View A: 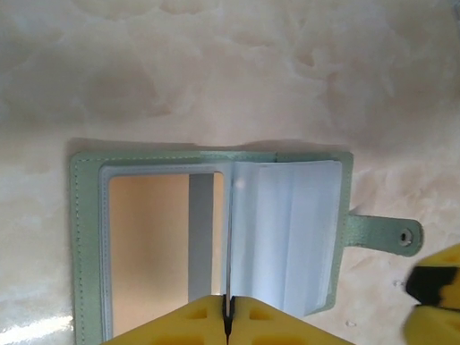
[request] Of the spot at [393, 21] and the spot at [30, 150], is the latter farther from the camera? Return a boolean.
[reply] False
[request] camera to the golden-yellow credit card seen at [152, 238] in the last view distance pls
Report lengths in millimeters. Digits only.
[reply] 158
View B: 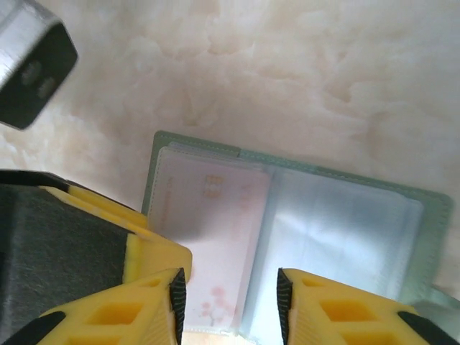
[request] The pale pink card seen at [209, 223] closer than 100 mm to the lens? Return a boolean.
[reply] False
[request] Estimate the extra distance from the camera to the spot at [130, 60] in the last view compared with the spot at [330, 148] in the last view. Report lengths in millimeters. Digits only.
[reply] 55
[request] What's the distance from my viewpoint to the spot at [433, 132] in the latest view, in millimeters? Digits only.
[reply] 122
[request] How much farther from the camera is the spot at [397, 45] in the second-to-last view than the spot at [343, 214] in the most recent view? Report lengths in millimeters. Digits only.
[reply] 92
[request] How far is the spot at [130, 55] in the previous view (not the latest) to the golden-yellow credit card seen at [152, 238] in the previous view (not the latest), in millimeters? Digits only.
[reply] 80
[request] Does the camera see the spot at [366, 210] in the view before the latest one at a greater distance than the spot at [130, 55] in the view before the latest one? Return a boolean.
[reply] True
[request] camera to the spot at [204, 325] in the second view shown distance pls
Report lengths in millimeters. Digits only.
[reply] 163
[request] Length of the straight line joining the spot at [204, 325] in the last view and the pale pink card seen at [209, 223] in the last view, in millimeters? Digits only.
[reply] 60
